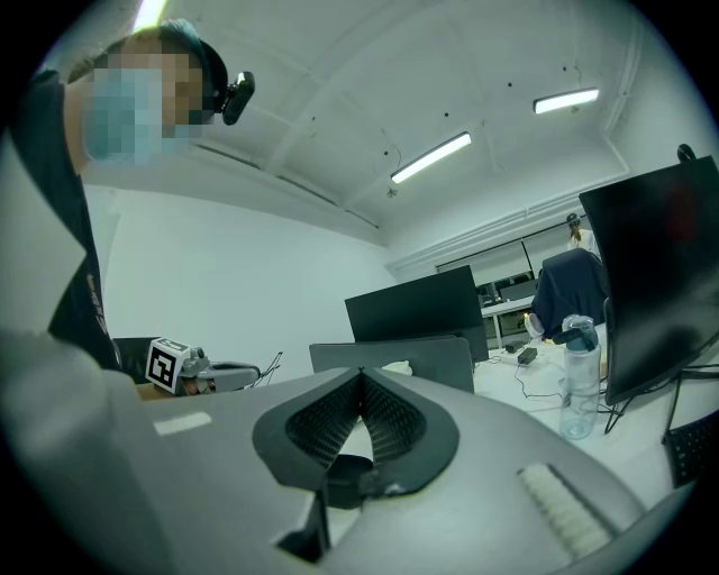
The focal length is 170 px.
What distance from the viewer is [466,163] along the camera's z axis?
2335 millimetres

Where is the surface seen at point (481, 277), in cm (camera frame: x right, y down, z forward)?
(228.6, -13.4, 290.0)

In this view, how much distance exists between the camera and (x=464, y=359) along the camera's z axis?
40.6cm

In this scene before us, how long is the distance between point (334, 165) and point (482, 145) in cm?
247.2

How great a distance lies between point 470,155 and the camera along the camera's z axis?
2.163 metres

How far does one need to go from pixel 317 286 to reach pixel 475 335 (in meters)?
1.926

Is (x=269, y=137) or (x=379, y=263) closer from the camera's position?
(x=269, y=137)

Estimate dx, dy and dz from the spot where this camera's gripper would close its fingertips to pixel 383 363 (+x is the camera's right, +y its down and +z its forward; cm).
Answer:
(8.1, 23.3, 47.7)

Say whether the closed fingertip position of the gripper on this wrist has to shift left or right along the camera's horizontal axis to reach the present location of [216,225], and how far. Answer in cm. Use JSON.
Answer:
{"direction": "left", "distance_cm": 156.7}

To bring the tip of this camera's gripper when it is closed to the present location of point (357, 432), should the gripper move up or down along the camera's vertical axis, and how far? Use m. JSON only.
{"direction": "down", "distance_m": 0.413}

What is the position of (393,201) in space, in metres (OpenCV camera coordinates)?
(0.652, -1.784, 3.387)

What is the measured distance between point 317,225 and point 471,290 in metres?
2.515

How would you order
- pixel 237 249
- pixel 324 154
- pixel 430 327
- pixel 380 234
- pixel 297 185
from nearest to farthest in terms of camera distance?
pixel 430 327 → pixel 237 249 → pixel 324 154 → pixel 297 185 → pixel 380 234

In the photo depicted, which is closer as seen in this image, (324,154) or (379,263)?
(324,154)

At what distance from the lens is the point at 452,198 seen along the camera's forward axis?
2.838 metres

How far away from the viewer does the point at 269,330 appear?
1.545 metres

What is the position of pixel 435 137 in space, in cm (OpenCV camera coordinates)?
(107.1, -219.6, 193.8)

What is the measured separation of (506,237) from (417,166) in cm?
193.1

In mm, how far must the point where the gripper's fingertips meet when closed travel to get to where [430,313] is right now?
593

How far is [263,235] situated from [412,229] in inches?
111.77

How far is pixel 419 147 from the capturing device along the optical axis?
213.9 centimetres

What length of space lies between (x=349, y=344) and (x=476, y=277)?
322.7 centimetres

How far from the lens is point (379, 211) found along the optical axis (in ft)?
12.143

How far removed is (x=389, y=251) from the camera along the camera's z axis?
3.870 m

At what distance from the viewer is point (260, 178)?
6.631 feet

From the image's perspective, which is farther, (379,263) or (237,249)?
(379,263)

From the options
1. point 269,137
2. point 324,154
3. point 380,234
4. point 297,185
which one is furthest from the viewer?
point 380,234
